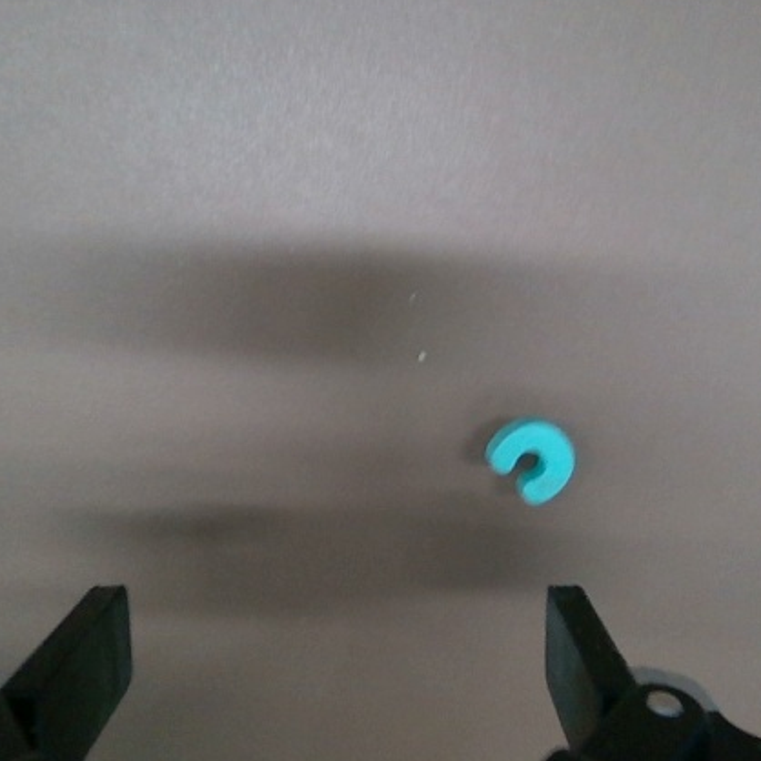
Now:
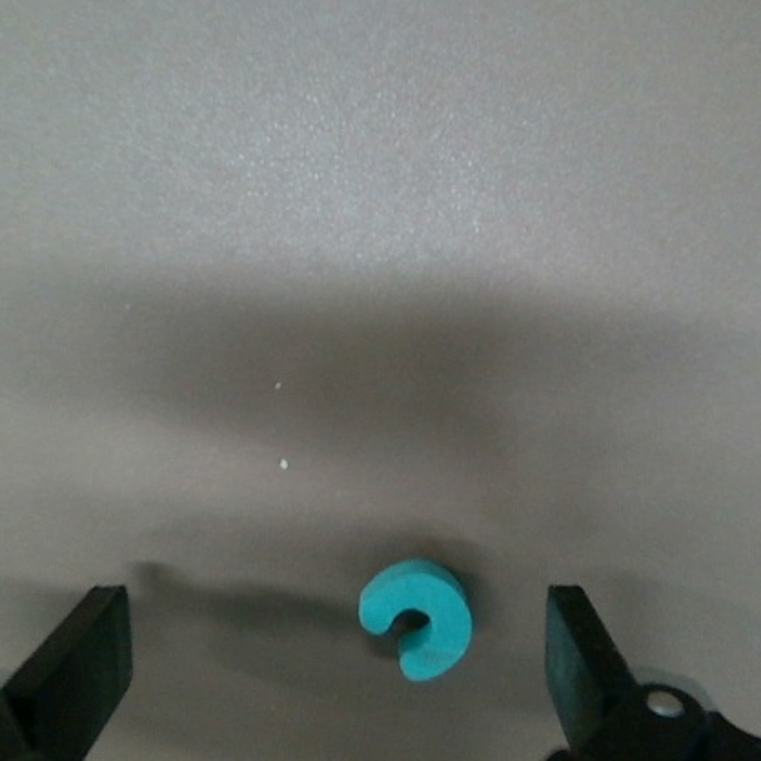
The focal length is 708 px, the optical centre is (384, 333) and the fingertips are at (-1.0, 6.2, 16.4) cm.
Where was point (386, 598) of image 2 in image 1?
[508, 447]
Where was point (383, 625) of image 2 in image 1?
[508, 467]
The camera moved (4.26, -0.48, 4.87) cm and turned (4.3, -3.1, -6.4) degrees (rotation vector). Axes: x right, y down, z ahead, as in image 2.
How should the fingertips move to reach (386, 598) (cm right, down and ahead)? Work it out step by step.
Same point in image 1: (508, 447)
Lens distortion: small
Corrected for the turn = (508, 447) rotated by (-4.3, 3.1, 6.4) degrees = (533, 519)
Parallax in x = 533 - 386 = 147 px
Pixels from centre = 533 - 384 = 149 px
Depth = (focal length * move right - pixels from centre * move ahead) / parallax = (708 * 4.26 - 149 * 4.87) / 147 = (3016.08 - 725.63) / 147 = 2290.45 / 147 = 15.6 cm
Right of the camera = (x - centre x) * depth / focal length = (386 - 384) * 15.6 / 708 = 0.0 cm
Down from the camera = (y - centre y) * depth / focal length = (598 - 333) * 15.6 / 708 = 5.8 cm
Offset = (right, down, depth) - fingertips = (0.0, 5.8, 15.6) - (-1.0, 6.2, 16.4) = (1.0, -0.4, -0.8) cm
Between the fingers? yes
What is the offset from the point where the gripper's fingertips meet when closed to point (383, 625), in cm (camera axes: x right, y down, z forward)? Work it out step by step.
Same point in image 1: (508, 467)
Lens distortion: small
Corrected for the turn = (508, 467) rotated by (-4.3, 3.1, 6.4) degrees = (531, 540)
Parallax in x = 531 - 383 = 148 px
Pixels from centre = 531 - 384 = 147 px
Depth = (focal length * move right - pixels from centre * move ahead) / parallax = (708 * 4.26 - 147 * 4.87) / 148 = (3016.08 - 715.89) / 148 = 2300.19 / 148 = 15.5 cm
Right of the camera = (x - centre x) * depth / focal length = (383 - 384) * 15.5 / 708 = 0.0 cm
Down from the camera = (y - centre y) * depth / focal length = (625 - 333) * 15.5 / 708 = 6.4 cm
Offset = (right, down, depth) - fingertips = (0.0, 6.4, 15.5) - (-1.0, 6.2, 16.4) = (1.0, 0.2, -0.9) cm
Between the fingers? yes
